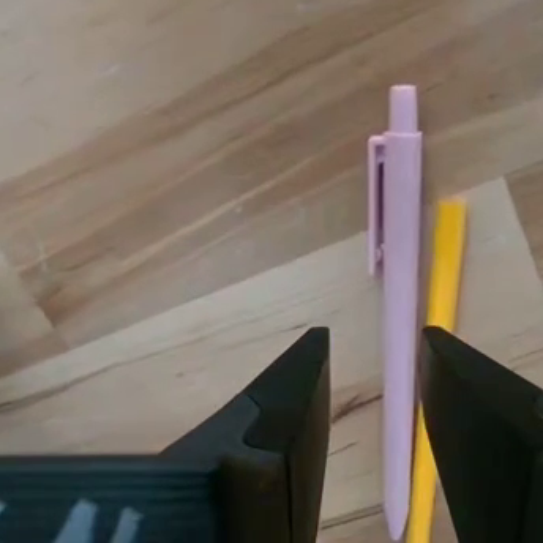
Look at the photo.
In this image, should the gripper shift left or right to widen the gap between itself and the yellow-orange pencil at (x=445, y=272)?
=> Left.
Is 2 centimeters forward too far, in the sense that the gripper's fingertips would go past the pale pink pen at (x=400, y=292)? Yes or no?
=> No.
